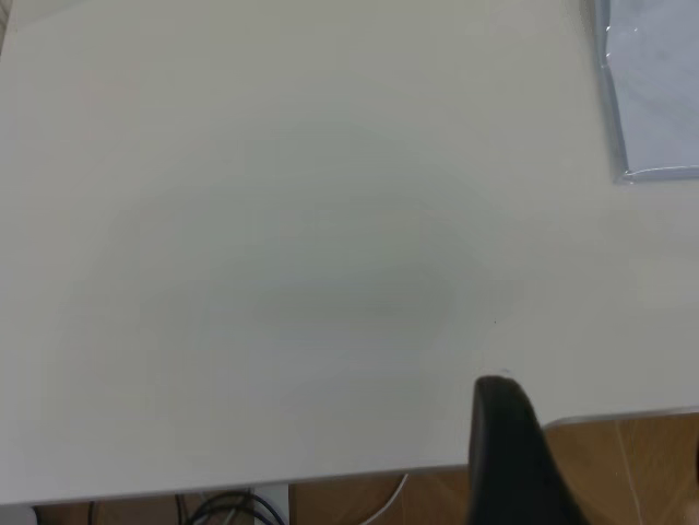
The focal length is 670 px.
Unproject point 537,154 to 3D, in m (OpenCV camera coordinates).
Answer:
(0.149, -0.095, 0.552)

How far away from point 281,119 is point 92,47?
0.650 ft

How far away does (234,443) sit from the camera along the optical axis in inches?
18.37

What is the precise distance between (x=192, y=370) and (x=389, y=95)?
28.5 centimetres

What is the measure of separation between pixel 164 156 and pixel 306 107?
0.128 metres

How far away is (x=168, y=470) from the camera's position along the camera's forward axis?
0.461 metres

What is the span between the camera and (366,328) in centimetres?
49.7

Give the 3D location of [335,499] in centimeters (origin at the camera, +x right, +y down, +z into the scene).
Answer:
(-4.1, 44.5, 130.6)

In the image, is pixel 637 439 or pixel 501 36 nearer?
pixel 501 36

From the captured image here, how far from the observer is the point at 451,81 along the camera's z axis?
1.925 ft

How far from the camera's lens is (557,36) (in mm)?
601

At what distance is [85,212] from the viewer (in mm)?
550

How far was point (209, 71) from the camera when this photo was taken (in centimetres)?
60.5

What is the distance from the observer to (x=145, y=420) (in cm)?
47.6

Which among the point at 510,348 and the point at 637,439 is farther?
the point at 637,439

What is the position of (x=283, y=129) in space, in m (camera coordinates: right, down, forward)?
(-0.063, -0.121, 0.575)

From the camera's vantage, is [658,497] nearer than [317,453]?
No

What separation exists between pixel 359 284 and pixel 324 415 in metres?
0.103

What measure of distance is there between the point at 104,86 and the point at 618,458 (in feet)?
3.772

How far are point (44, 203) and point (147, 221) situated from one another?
9.0 cm

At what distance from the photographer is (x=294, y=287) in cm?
51.4
